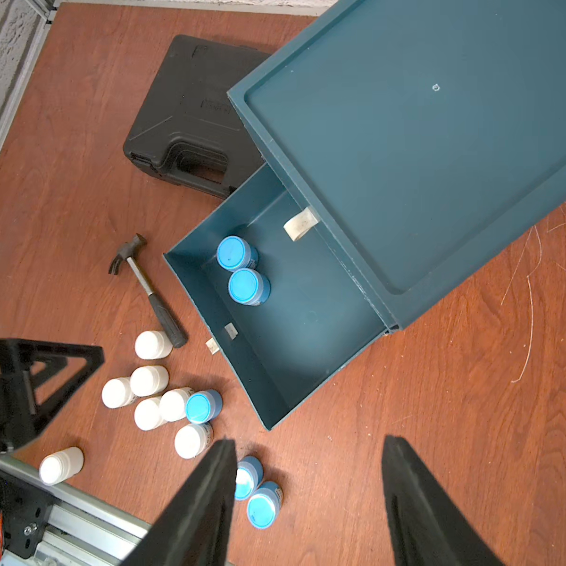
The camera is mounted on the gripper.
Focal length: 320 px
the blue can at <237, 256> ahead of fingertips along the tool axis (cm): 24.3
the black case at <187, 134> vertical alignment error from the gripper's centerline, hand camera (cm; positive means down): -6.1
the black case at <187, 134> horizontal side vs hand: left
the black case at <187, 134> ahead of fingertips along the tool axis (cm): 37.5
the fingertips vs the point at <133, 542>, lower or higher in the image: higher
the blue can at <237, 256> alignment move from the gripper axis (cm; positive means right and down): (-8.3, 4.0)
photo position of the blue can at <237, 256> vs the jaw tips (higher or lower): higher
